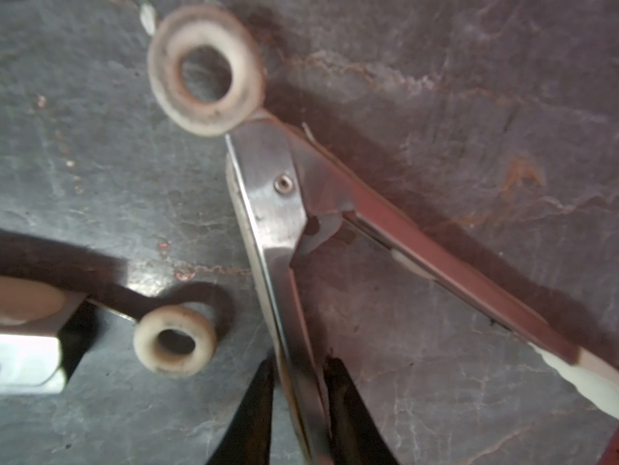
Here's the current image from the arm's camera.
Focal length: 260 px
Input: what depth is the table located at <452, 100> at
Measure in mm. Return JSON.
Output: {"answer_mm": 88}
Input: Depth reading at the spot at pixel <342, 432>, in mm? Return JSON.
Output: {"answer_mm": 76}
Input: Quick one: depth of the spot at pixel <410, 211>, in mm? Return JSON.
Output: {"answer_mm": 95}
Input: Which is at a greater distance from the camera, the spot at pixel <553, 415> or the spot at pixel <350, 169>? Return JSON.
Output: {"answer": "spot at pixel <553, 415>"}
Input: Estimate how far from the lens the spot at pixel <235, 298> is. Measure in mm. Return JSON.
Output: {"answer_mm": 88}
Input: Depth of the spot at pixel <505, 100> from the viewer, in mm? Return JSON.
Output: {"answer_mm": 93}
